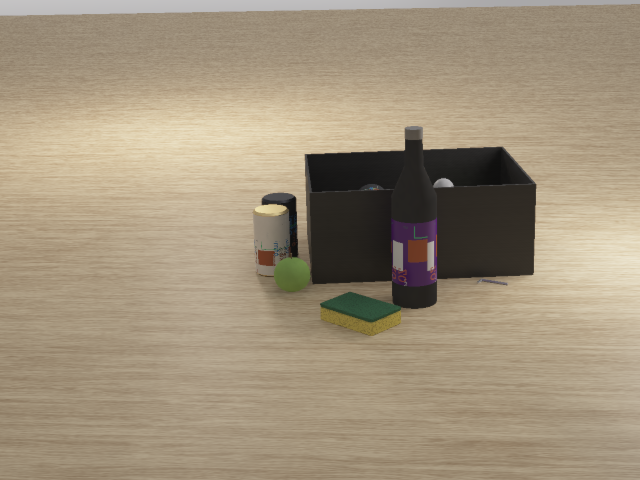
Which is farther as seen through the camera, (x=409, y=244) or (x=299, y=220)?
(x=299, y=220)

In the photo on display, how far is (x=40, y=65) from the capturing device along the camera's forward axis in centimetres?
468.5

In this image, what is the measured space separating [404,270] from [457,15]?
4320 mm

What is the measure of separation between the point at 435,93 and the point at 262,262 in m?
1.891

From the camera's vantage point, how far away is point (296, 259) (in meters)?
1.980

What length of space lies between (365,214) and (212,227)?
1.634 feet

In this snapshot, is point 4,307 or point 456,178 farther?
point 456,178

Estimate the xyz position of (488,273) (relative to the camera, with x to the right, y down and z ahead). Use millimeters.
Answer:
(304, 60, 2035)

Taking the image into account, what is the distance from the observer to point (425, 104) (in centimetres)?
362.5

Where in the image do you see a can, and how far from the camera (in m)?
(270, 237), 2.042 m

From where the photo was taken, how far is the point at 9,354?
1759mm

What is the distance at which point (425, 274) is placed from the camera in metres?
1.881

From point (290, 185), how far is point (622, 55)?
227.9cm

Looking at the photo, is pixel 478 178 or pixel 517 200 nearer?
pixel 517 200

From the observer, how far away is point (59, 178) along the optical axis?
282.9 cm

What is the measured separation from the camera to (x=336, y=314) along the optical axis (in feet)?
5.999

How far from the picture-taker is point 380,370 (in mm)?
1661

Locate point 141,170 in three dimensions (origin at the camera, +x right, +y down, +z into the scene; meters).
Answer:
(-0.456, -0.178, 2.885)
